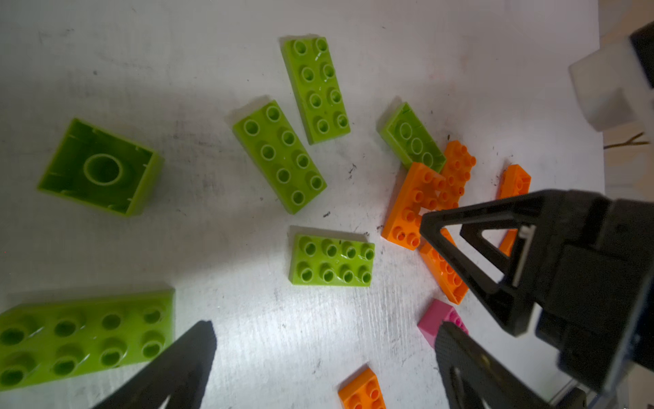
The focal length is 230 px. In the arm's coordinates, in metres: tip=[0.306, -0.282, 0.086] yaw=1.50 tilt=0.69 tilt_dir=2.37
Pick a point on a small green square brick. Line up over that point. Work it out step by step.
Small green square brick: at (100, 168)
Going straight down, the gripper lands at: (279, 287)
Gap right in the image ≈ -0.087 m
Gap up in the image ≈ 0.066 m
Image right, in the arm's axes = (cos(yaw), sin(yaw)) = (cos(1.50), sin(1.50)) = (0.071, 0.997)
Image up, in the arm's axes = (-sin(yaw), cos(yaw)) = (-0.997, 0.071)
Move = gap right · image right + gap up · image up = -0.087 · (0.071, 0.997) + 0.066 · (-0.997, 0.071) = (-0.072, -0.082) m
Goal = tip + move = (0.306, -0.282) + (-0.072, -0.082) = (0.234, -0.364) m
Length of the move = √((-0.072)² + (-0.082)²) = 0.109 m
Lined up before the move (within 0.02 m)? 0.109 ≥ 0.02, so no
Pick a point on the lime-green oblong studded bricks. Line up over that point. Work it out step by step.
Lime-green oblong studded bricks: at (280, 156)
Going straight down, the gripper lands at: (279, 287)
Gap right in the image ≈ -0.004 m
Gap up in the image ≈ 0.081 m
Image right, in the arm's axes = (cos(yaw), sin(yaw)) = (cos(1.50), sin(1.50)) = (0.071, 0.997)
Image up, in the arm's axes = (-sin(yaw), cos(yaw)) = (-0.997, 0.071)
Move = gap right · image right + gap up · image up = -0.004 · (0.071, 0.997) + 0.081 · (-0.997, 0.071) = (-0.081, 0.002) m
Goal = tip + move = (0.306, -0.282) + (-0.081, 0.002) = (0.225, -0.280) m
Length of the move = √((-0.081)² + 0.002²) = 0.081 m
Lined up before the move (within 0.02 m)? 0.081 ≥ 0.02, so no
